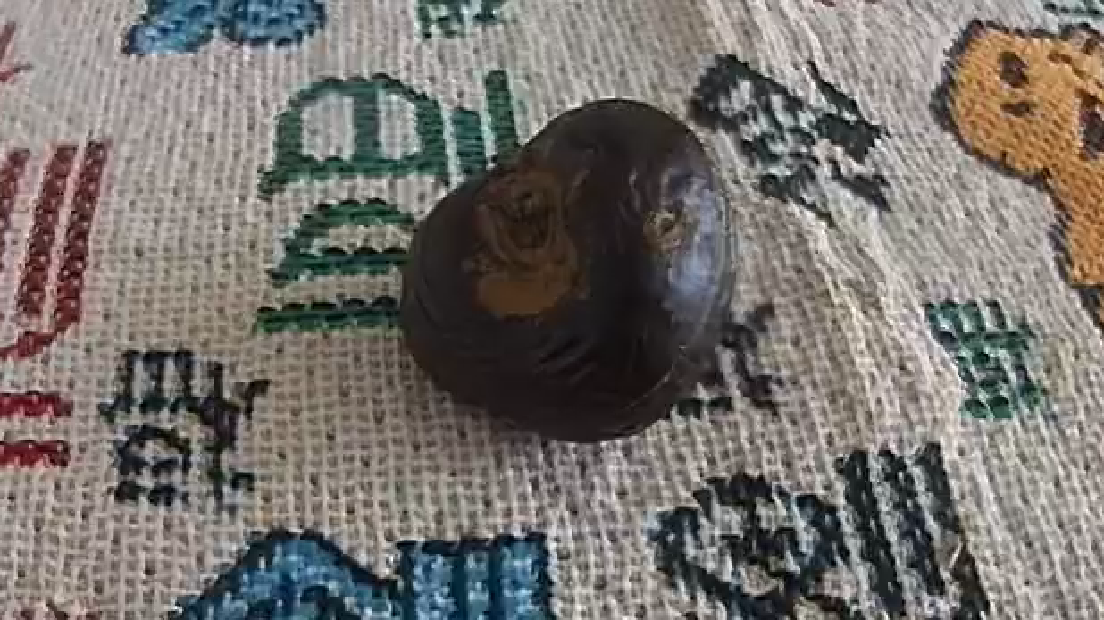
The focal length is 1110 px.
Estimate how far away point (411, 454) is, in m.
0.134
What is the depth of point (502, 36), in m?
0.186
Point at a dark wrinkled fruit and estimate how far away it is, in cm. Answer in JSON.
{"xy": [567, 288], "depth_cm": 12.2}
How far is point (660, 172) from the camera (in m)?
0.123
